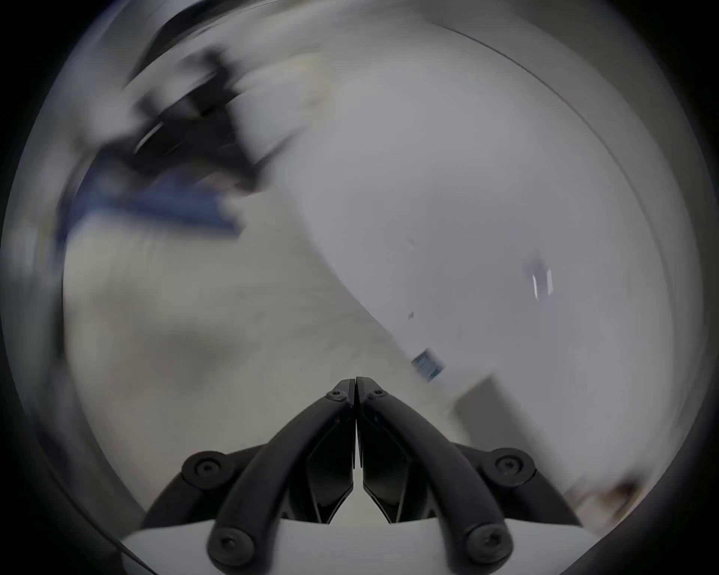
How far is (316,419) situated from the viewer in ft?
0.215

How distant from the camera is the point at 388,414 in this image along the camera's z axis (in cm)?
6.9

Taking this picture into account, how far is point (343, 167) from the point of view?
0.931m

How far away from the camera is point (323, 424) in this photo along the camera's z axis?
0.207 feet

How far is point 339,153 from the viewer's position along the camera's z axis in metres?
0.936

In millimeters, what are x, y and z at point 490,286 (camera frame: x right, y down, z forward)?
(504, -7, 723)

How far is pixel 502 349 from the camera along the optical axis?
70.3cm

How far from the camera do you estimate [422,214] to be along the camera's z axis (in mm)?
806

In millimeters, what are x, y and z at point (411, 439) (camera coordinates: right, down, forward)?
(16, 48, 55)

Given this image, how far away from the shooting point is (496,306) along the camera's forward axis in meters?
0.715

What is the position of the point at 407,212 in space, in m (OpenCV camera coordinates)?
(0.198, -0.310, 0.829)

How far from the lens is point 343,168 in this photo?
3.054 ft
